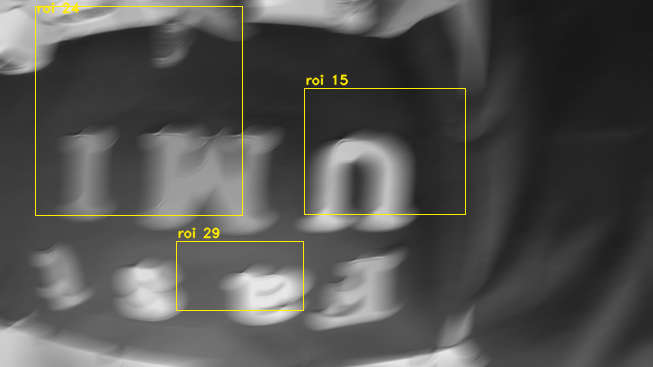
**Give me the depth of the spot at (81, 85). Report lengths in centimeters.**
62.4 centimeters

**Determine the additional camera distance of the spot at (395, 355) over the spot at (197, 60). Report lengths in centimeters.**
34.1 centimeters

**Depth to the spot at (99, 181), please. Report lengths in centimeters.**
68.5 centimeters

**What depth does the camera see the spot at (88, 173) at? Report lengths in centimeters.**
67.2 centimeters

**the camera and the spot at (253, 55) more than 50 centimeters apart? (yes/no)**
yes

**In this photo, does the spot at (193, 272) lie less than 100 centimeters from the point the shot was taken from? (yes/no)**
yes

